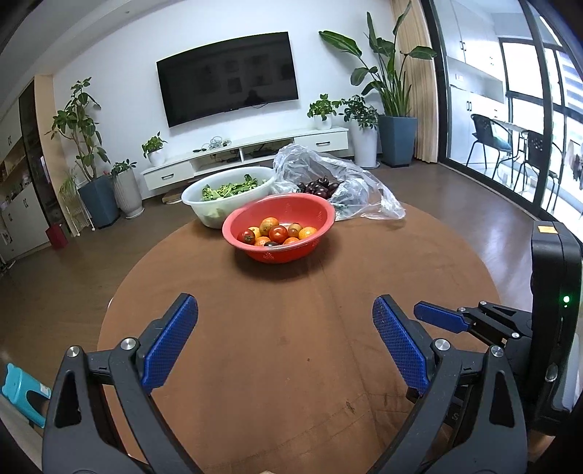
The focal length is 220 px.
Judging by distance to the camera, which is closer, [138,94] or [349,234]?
[349,234]

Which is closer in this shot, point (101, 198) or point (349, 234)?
point (349, 234)

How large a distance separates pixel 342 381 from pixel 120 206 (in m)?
2.536

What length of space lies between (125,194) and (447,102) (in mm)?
3672

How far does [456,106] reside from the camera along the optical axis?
1768 millimetres

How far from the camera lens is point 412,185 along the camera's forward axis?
1.728 meters

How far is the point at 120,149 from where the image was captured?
184.5 cm

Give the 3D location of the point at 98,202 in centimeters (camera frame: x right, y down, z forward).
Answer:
(-196.7, -33.3, 176.7)

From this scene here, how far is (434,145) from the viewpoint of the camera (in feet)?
6.635

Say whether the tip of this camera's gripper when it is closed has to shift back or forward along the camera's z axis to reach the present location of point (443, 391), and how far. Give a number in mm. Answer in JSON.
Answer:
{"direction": "back", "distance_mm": 87}

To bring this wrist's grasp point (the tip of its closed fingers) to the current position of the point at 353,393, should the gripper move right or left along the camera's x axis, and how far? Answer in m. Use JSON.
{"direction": "right", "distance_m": 0.069}

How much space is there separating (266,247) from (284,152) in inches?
10.76

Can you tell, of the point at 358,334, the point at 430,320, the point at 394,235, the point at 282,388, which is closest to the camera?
the point at 430,320

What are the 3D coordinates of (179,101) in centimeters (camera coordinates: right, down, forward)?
(-104.7, -131.0, 177.7)

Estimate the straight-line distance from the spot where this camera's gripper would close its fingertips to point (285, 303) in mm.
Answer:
177

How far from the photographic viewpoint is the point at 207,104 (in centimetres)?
186.3

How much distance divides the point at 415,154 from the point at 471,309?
2710 mm

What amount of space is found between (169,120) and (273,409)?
242.4cm

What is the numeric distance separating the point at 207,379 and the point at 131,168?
238.8 cm

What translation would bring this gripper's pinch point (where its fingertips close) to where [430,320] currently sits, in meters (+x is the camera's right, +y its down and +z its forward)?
(0.134, 0.045, 0.032)

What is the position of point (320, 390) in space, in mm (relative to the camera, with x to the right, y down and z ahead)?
(36, 159, 186)

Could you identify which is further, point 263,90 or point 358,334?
point 263,90

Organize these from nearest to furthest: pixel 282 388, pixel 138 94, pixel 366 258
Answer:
pixel 282 388 < pixel 366 258 < pixel 138 94

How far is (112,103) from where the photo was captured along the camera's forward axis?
1.583 meters

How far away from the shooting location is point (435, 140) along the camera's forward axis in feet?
6.540

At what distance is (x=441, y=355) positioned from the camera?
60mm
